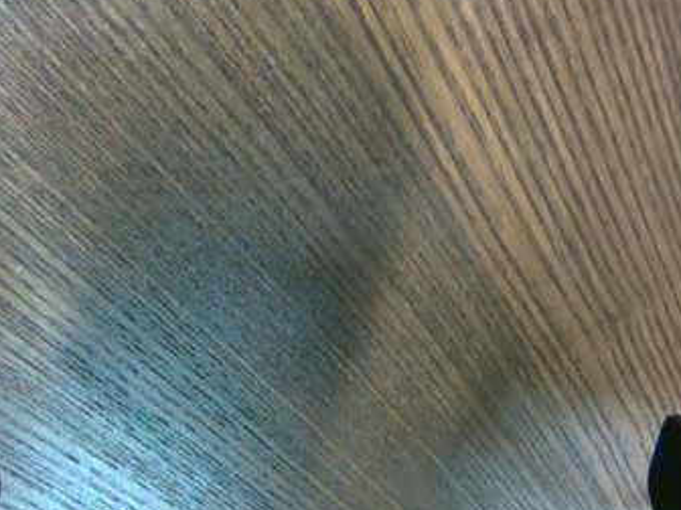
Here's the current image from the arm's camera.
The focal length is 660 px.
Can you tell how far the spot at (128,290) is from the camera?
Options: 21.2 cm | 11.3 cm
11.3 cm
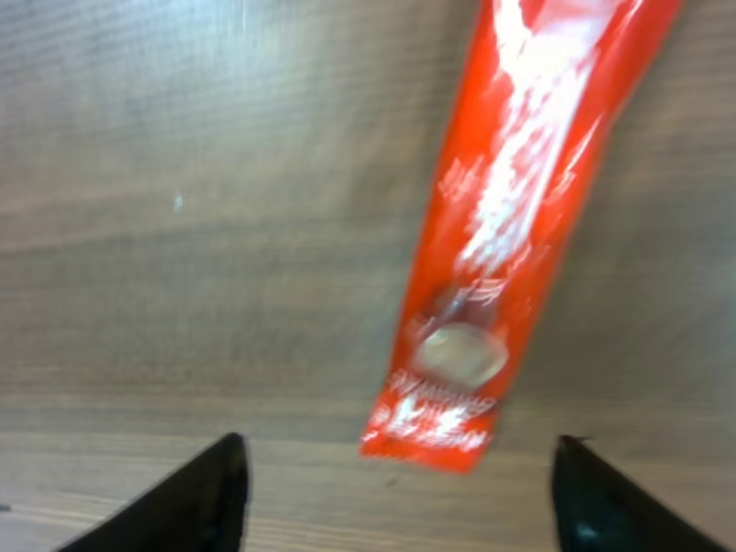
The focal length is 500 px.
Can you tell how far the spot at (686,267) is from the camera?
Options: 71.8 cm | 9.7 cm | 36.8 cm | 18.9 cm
9.7 cm
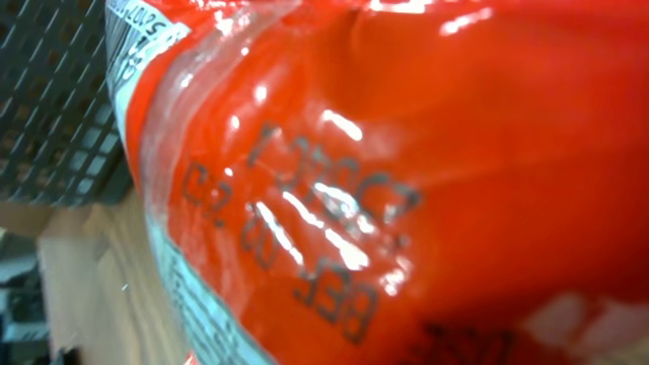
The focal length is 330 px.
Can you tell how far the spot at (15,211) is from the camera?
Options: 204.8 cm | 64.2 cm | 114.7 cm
64.2 cm
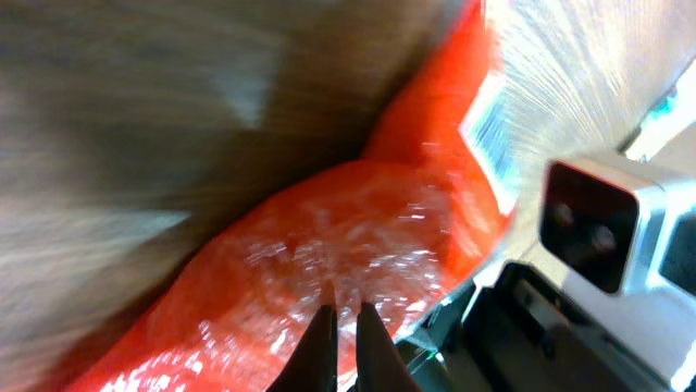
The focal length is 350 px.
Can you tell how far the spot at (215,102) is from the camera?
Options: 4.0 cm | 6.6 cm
6.6 cm
